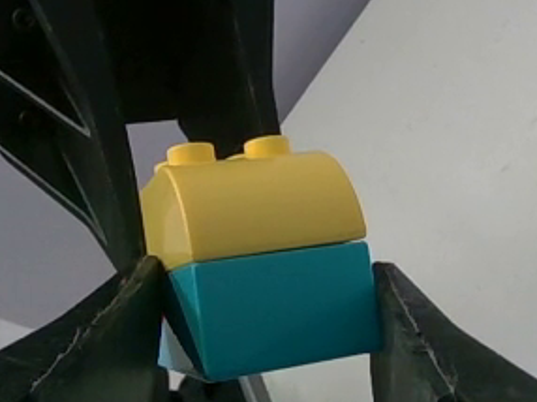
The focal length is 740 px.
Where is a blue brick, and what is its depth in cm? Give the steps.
Pixel: (288, 309)
Endpoints: (172, 326), (373, 300)
Size in the image = sqrt((373 - 172)**2 + (326 - 300)**2) = 203 px
True size ~ 3.6 cm
Depth = focal length * true size / size in the image = 740 * 3.6 / 203 = 13.1 cm
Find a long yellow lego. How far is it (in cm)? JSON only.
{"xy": [271, 198], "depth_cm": 12.7}
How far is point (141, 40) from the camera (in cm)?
21.6
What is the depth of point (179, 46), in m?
0.220
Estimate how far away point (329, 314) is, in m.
0.124
